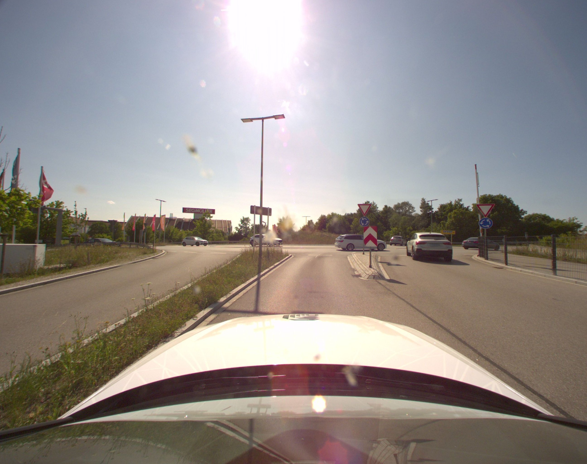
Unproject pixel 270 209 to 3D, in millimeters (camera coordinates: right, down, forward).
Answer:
(-1762, -1340, 14183)

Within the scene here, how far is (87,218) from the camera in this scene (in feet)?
71.6

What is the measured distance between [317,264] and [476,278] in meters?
5.71

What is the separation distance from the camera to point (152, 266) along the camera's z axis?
999cm

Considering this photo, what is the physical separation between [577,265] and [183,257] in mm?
20825

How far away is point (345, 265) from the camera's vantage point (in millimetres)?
9986

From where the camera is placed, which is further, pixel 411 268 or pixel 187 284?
pixel 411 268

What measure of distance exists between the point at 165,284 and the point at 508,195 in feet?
260

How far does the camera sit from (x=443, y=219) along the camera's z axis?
2461 inches

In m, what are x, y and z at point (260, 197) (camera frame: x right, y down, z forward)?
(-2.12, -1.87, 12.41)

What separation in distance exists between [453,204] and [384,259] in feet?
206

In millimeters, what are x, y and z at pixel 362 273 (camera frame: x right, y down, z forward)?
(2311, 1504, 7873)

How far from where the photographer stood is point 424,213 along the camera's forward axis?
69587 mm

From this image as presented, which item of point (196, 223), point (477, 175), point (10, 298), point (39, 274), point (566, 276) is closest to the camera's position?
point (10, 298)

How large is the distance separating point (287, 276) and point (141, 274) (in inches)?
217

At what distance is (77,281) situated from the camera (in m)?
6.94

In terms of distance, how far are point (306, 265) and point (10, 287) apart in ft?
30.2

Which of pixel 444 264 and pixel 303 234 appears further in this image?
pixel 303 234

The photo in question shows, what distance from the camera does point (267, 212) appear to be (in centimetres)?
1403

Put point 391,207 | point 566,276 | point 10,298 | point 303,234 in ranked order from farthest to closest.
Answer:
point 391,207 > point 303,234 > point 566,276 > point 10,298

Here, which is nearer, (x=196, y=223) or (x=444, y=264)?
(x=444, y=264)

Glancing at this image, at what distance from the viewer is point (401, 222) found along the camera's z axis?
53.6 metres

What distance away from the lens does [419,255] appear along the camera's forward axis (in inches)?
464
